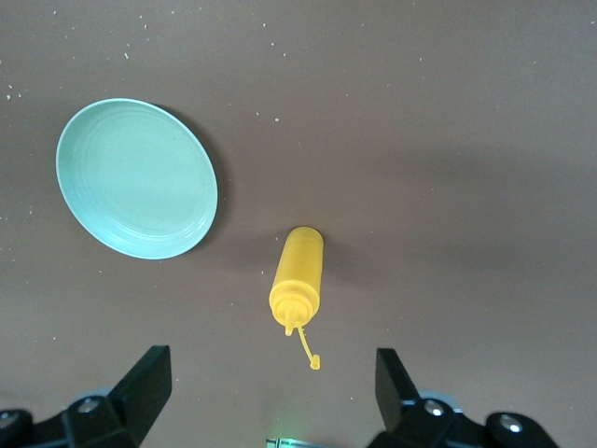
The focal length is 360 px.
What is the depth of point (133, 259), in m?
0.506
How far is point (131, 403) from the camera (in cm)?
11.5
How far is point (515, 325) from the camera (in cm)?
48.6
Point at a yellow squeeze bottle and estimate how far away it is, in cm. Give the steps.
Position in the image: (297, 282)
Edge pixels: (269, 296), (319, 298)
Apparent size = √((319 - 269)² + (298 - 296)²) = 50 px
Actual size ≈ 4.6 cm
Distance from the camera = focal length · actual size / apparent size = 360 · 4.6 / 50 = 33.1 cm
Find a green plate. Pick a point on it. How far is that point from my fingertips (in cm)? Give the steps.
Where the fingertips would meet: pixel (277, 357), depth ≈ 16.4 cm
Green plate: pixel (135, 172), depth ≈ 45.0 cm
Ahead = object depth - fingertip depth = 45.0 - 16.4 = 28.6 cm
Right of the fingertips ≈ -19.6 cm
Down from the fingertips ≈ -12.7 cm
Total distance = √(ahead² + right² + down²) = √(28.6² + (-19.6)² + (-12.7)²) = 36.9 cm
